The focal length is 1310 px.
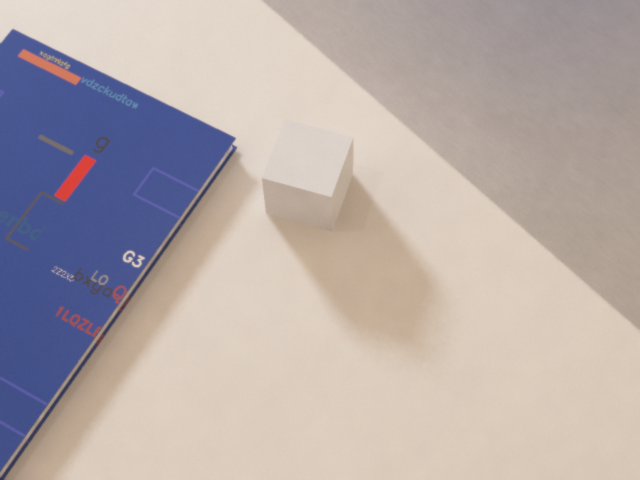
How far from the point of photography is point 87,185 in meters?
0.613

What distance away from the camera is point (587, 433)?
563mm

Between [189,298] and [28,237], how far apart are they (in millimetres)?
79

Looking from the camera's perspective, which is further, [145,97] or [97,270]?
[145,97]

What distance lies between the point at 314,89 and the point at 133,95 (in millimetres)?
88

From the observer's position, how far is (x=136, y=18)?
670 mm

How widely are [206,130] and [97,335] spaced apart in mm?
113

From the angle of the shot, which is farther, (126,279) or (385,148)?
(385,148)

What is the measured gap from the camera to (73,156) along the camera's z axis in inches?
24.43

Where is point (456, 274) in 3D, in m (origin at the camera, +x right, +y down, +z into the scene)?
(0.062, 0.016, 0.599)

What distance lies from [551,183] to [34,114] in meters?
1.066

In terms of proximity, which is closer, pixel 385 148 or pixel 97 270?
pixel 97 270

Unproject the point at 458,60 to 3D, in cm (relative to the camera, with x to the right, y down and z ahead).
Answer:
(17.9, -23.2, 169.9)

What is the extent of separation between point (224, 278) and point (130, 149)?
0.079 metres

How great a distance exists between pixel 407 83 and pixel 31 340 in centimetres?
115.8

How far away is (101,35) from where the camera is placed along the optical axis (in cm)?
66.6

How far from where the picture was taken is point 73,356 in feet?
1.880

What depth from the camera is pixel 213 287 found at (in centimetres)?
59.9

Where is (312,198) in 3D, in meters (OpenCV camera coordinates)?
(-0.003, -0.019, 0.589)

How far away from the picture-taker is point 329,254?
1.986 feet

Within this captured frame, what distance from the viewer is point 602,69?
1.688 meters
